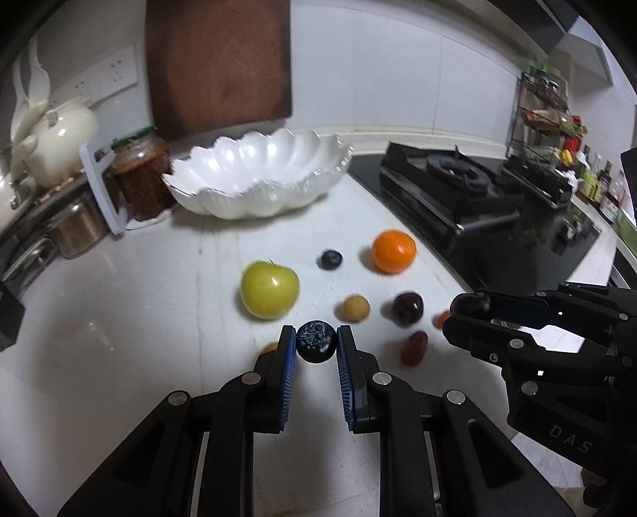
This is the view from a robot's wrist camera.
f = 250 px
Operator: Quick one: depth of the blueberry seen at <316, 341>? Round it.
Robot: 4 in
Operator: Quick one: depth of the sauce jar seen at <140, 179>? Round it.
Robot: 11 in
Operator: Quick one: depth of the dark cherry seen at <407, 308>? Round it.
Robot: 7 in
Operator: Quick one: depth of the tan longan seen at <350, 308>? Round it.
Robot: 7 in
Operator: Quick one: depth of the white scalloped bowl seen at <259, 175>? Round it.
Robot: 16 in
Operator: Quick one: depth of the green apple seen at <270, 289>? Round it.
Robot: 7 in
